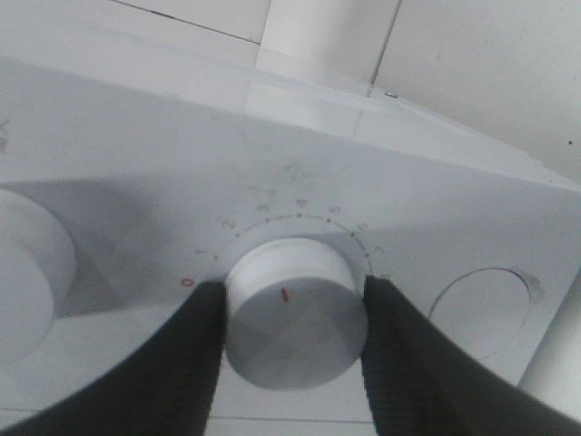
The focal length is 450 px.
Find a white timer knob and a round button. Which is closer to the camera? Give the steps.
White timer knob: at (292, 318), depth ~ 10.7 cm
Round button: at (481, 314), depth ~ 14.4 cm
Compare the depths: 10.7 < 14.4
Answer: white timer knob
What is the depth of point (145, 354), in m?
0.083
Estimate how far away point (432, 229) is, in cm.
12.8
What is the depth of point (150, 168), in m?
0.106
